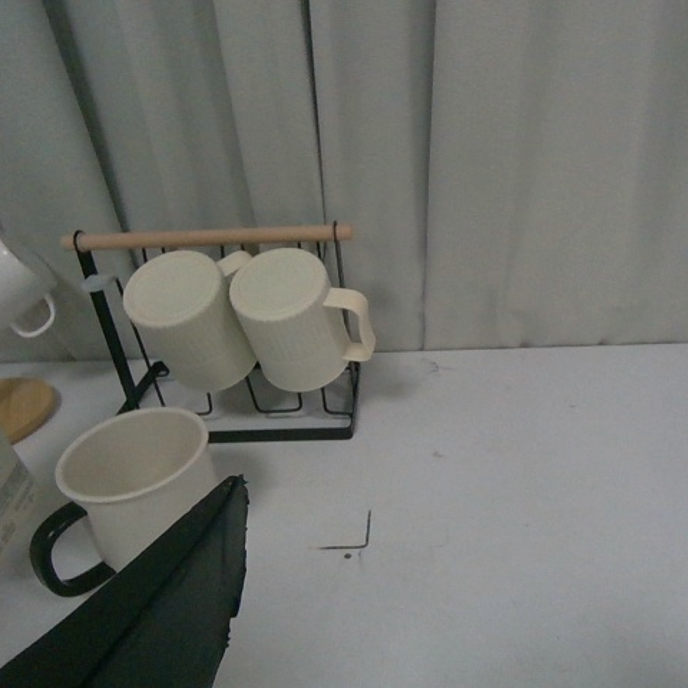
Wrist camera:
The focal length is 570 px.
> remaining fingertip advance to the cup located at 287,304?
305 millimetres in the pointing direction.
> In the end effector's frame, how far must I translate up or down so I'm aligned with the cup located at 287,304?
Move 111 millimetres down.
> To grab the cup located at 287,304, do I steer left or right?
The cup located at 287,304? left.
